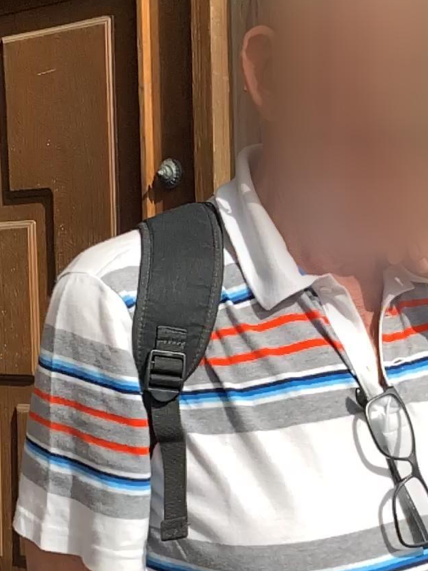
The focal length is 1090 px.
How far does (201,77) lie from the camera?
2.13m

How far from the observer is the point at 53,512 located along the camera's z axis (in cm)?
95

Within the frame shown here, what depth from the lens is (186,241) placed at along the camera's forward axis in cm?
91

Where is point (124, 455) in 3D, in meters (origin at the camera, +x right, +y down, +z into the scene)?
(-0.07, 0.13, 0.86)

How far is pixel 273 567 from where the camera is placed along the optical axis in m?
0.83

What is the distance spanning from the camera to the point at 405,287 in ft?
3.02

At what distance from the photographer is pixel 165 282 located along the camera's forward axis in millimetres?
883

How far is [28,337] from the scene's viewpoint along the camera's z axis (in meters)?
2.56

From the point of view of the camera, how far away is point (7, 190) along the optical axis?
8.55 ft

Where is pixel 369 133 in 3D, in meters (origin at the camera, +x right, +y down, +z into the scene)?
(0.12, -0.12, 0.86)

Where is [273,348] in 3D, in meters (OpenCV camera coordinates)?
(0.05, 0.05, 0.89)

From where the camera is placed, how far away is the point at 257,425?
0.91 m
